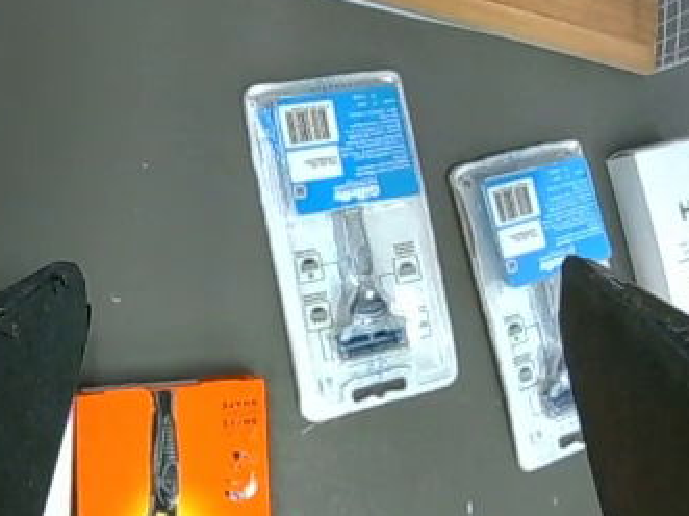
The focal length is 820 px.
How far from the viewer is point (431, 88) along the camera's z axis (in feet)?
1.70

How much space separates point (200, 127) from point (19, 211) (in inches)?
4.31

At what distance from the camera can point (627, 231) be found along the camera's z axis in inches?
22.14

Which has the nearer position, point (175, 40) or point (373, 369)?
point (175, 40)

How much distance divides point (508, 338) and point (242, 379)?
7.16 inches

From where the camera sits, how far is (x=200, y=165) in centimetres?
46.3

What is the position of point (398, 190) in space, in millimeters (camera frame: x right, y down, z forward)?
(32, -41, 485)

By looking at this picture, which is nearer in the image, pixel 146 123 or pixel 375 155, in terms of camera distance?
pixel 146 123

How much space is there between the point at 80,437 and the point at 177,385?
55 millimetres

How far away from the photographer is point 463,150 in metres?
0.53

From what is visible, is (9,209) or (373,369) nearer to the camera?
(9,209)

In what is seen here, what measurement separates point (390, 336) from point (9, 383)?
39.2 cm

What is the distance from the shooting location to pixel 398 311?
503mm

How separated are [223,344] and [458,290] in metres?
0.15

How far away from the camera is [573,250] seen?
0.53m

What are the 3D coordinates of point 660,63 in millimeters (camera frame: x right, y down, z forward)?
(222, -137, 566)

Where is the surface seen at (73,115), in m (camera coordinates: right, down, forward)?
(-0.149, -0.079, 0.437)

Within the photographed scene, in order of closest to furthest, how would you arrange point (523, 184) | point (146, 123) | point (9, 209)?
1. point (9, 209)
2. point (146, 123)
3. point (523, 184)

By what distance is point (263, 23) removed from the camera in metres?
0.48

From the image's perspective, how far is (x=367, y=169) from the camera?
1.573 ft

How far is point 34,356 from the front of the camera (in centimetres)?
12.3

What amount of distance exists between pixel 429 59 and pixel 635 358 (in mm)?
429

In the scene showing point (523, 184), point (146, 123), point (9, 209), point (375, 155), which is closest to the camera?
point (9, 209)
